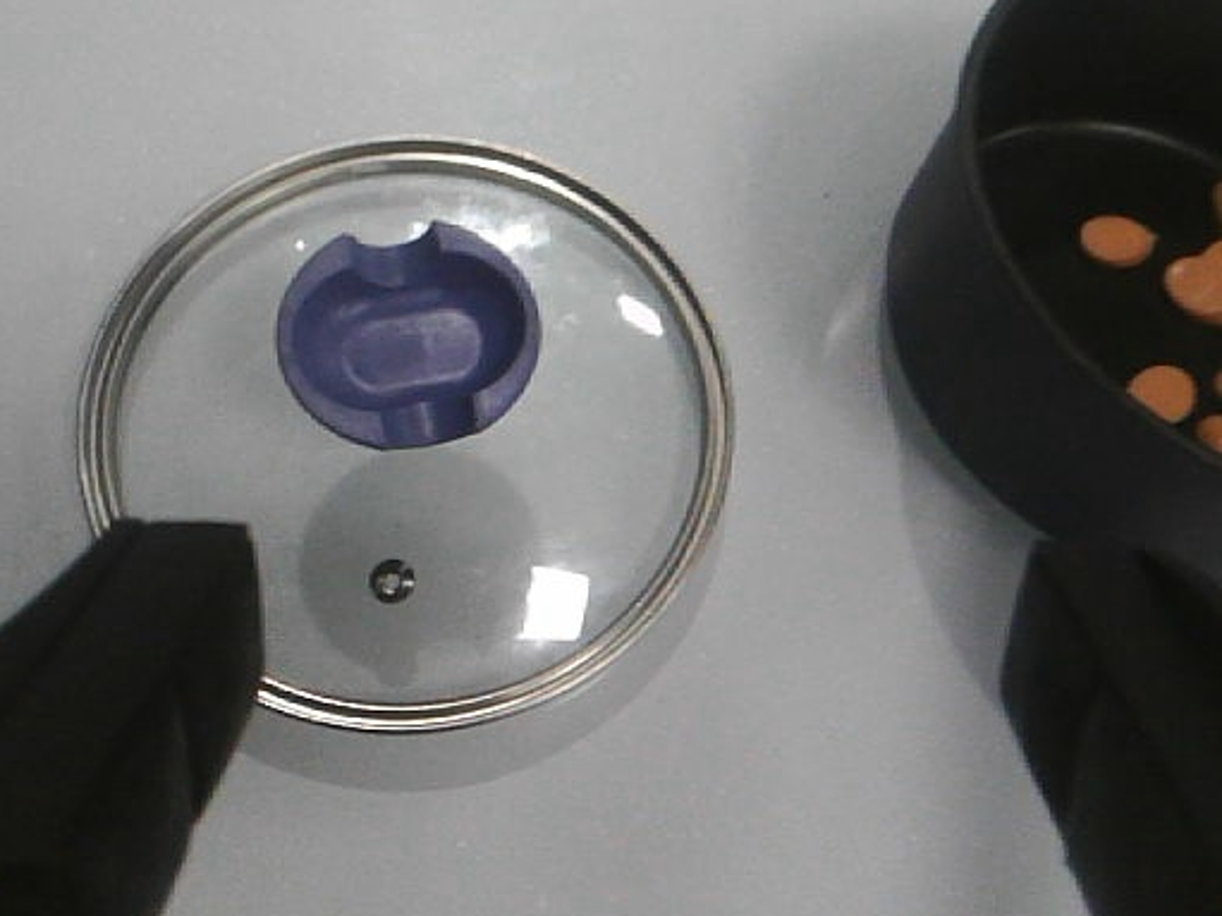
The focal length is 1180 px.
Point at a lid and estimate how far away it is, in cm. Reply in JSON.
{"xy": [414, 359], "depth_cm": 28.4}
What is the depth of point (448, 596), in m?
0.311
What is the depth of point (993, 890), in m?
0.294
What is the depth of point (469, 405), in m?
0.277
